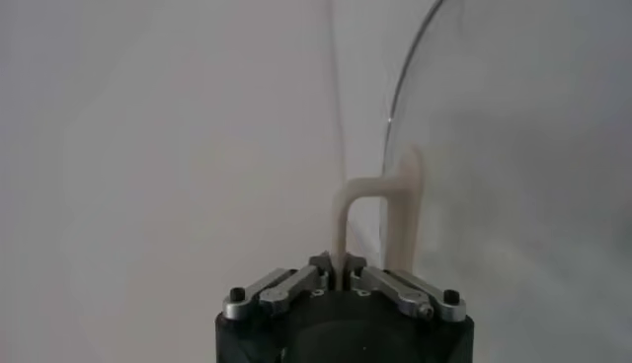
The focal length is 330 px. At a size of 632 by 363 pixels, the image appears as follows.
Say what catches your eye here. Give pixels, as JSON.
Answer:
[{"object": "round glass lid", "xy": [514, 148]}]

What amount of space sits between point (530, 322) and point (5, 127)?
646 mm

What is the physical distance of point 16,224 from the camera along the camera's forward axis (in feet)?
1.649

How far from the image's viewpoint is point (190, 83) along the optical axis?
0.484m

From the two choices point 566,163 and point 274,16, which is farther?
point 274,16

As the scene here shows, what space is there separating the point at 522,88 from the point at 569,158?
41 millimetres

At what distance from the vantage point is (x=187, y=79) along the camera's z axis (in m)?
0.482

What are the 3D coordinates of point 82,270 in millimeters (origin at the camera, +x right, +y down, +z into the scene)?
(-401, 150, 548)

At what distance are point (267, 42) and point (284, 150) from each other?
16.7 centimetres

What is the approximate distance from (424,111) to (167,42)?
39.0 centimetres

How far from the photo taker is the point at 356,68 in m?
0.432

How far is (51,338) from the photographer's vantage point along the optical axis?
57.2 cm

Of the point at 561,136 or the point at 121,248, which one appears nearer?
the point at 561,136

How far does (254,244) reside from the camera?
1.929 feet

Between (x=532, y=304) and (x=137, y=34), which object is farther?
(x=137, y=34)

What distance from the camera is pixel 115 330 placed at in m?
0.599

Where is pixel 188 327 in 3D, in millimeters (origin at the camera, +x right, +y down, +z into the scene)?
(-250, 280, 623)

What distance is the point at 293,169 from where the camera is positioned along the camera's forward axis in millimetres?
554
